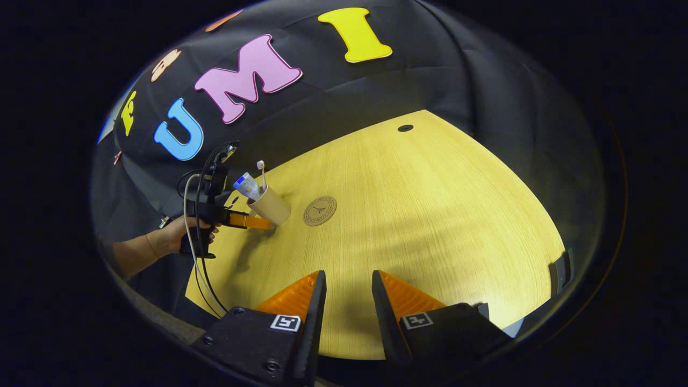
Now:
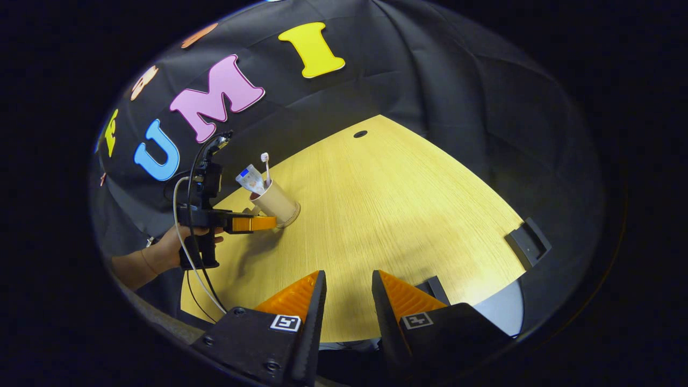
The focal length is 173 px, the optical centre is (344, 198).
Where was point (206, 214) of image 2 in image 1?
moved
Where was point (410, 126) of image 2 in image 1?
[458, 125]
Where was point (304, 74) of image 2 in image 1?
[347, 58]
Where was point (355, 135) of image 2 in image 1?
[399, 129]
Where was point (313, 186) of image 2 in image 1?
[350, 181]
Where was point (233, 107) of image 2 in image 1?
[266, 88]
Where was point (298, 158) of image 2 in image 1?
[333, 147]
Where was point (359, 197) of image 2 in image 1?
[405, 201]
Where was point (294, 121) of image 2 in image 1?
[332, 107]
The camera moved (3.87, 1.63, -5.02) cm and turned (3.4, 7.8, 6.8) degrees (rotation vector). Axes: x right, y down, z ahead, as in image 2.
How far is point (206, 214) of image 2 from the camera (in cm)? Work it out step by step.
In image 1: it moved, so can't triangulate
Estimated depth: about 19.9 cm
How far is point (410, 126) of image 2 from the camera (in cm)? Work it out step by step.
In image 1: (458, 125)
Lens distortion: too large to triangulate
Estimated depth: about 64.4 cm
